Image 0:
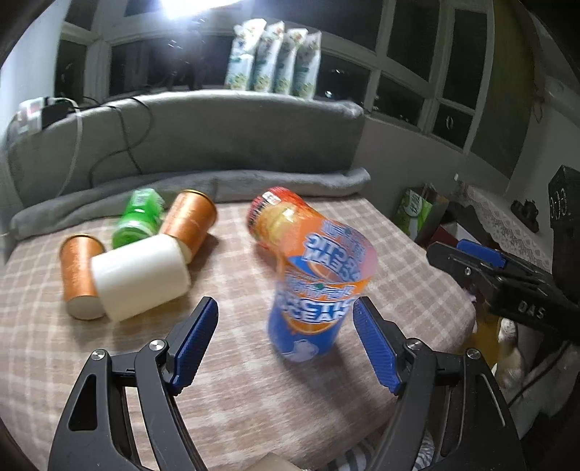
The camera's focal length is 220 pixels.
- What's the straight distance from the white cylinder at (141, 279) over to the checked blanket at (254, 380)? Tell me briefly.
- About 138 mm, straight-line.
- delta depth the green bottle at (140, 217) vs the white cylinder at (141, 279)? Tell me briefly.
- That's about 61 mm.
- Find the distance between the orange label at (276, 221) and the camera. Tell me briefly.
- 256 mm, roughly.
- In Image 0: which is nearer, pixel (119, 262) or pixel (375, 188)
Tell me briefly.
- Pixel (119, 262), by the look of it.
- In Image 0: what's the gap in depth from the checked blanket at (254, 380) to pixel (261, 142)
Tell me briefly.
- Around 231 mm deeper.
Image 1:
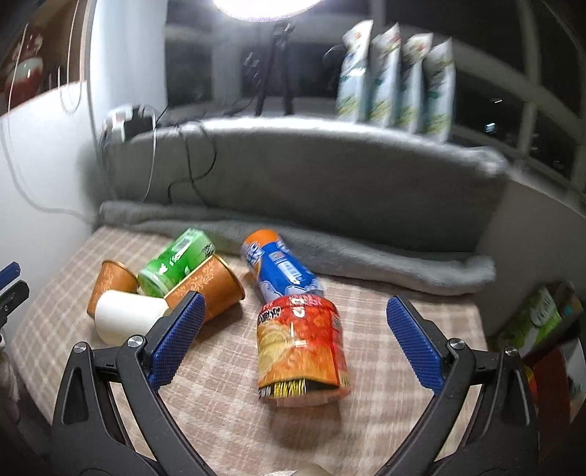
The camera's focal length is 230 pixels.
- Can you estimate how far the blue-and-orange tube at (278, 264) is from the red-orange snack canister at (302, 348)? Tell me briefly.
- ~117 mm
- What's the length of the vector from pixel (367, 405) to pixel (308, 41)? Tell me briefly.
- Best guess: 1178 mm.
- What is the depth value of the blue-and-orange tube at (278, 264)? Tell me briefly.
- 261 mm, roughly.
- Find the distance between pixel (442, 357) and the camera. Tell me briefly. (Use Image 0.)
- 63 mm from the camera.
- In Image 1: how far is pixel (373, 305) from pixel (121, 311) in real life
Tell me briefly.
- Around 313 mm.
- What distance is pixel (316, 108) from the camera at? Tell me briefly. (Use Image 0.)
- Roughly 394 mm from the viewpoint.
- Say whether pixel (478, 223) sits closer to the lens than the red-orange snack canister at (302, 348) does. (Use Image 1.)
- No.
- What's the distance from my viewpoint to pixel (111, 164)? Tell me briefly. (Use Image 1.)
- Around 397 mm.
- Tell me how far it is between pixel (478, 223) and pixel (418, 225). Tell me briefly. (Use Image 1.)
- I'd say 107 mm.
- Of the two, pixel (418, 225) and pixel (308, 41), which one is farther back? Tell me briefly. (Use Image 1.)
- The farther one is pixel (308, 41).
